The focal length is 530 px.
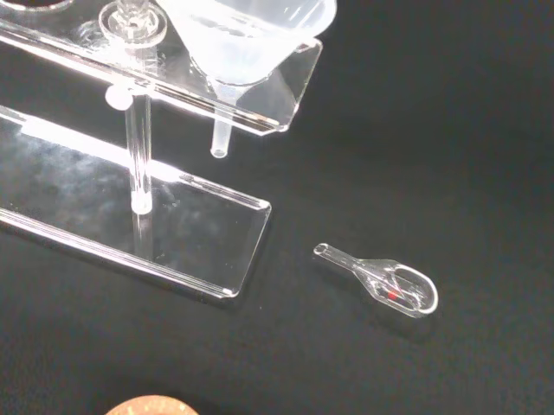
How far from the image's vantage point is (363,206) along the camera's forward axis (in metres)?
0.487

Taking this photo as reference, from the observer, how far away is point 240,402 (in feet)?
1.219

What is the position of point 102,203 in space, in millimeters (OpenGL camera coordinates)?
(-145, 4, -436)

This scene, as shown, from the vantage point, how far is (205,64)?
0.265m

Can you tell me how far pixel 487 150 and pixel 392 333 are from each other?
0.247m

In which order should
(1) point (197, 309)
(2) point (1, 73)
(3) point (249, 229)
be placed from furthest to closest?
(2) point (1, 73)
(3) point (249, 229)
(1) point (197, 309)

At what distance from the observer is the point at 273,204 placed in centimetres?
46.9

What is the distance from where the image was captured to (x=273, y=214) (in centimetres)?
46.3

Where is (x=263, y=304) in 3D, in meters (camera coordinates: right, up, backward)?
(-0.012, -0.076, -0.415)

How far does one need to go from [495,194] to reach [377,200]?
0.126m

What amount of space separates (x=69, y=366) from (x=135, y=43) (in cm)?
22.4

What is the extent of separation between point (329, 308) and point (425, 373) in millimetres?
87

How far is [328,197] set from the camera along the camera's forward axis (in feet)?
1.590

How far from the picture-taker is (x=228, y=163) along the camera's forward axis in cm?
48.5

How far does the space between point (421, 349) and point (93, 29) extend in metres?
0.326

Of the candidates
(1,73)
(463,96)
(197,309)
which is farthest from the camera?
(463,96)

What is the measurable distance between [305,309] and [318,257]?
5.0 centimetres

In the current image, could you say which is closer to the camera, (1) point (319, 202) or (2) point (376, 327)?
(2) point (376, 327)

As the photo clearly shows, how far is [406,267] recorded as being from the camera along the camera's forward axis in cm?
43.8

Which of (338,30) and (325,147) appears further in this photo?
(338,30)

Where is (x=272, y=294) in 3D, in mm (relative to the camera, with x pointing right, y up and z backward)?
(-6, -69, -421)

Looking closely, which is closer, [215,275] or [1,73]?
[215,275]

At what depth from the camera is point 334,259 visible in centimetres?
44.6
